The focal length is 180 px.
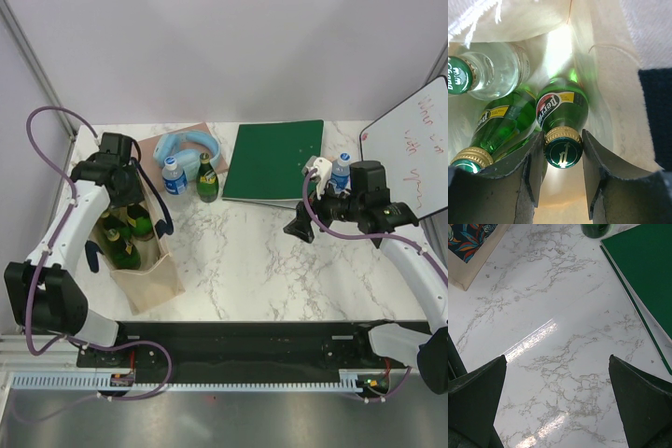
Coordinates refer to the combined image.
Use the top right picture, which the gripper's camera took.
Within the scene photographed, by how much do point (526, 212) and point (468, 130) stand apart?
0.156 metres

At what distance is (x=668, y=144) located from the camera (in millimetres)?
58

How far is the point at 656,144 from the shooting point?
0.065m

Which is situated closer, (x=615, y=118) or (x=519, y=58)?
(x=615, y=118)

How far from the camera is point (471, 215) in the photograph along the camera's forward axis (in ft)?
0.139

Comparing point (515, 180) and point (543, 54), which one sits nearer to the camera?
point (515, 180)

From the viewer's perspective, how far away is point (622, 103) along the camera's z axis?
0.095 meters

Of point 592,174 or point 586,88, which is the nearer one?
point 592,174

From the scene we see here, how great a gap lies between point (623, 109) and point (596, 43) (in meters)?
0.039

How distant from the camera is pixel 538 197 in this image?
0.386 ft

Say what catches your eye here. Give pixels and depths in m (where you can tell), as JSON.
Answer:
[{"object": "clear bottle", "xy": [503, 68]}, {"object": "green bottle", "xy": [562, 109], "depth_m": 0.169}, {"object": "canvas bag", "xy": [608, 65], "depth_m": 0.093}]

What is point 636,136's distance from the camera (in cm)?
8.7

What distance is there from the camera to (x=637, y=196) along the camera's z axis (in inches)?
1.75

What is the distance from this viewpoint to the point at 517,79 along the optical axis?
196 mm

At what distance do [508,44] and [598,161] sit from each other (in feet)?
0.485

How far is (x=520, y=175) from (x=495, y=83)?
0.120 meters

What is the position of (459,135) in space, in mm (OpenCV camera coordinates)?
(-103, 25, 189)

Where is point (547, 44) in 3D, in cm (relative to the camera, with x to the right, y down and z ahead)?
(-1.9, -10.2, 27.6)
